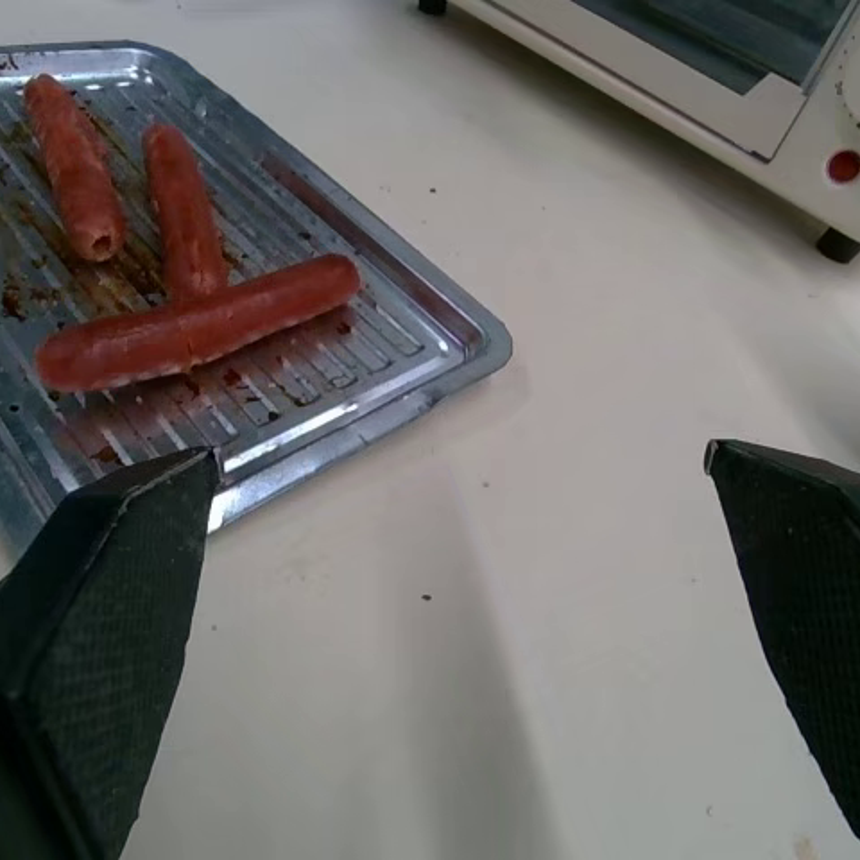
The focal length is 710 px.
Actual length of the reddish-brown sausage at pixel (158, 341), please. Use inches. Approximately 3.7 in.
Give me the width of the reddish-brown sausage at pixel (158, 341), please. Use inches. Approximately 0.7 in.
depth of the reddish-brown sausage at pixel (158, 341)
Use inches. Approximately 7.0 in.
